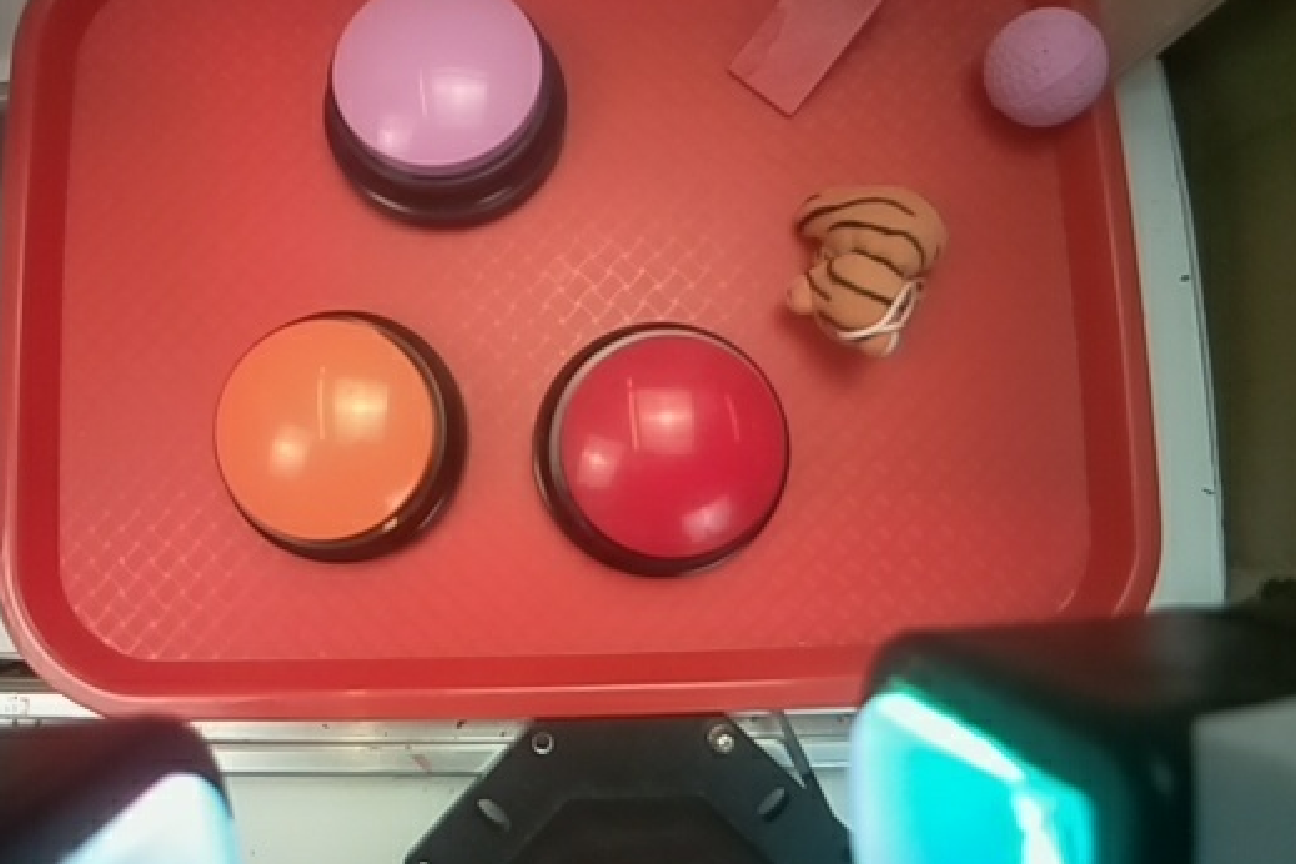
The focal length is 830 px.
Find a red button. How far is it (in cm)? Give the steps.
Location: (665, 448)
Edges: (662, 325), (662, 575)
Size in pixels = 575 - 325 = 250 px
Real size ~ 8.3 cm
Depth = focal length * real size / size in pixels = 830 * 8.3 / 250 = 27.6 cm
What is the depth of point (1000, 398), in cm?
29.8
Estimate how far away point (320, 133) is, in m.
0.308
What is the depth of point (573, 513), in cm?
27.3
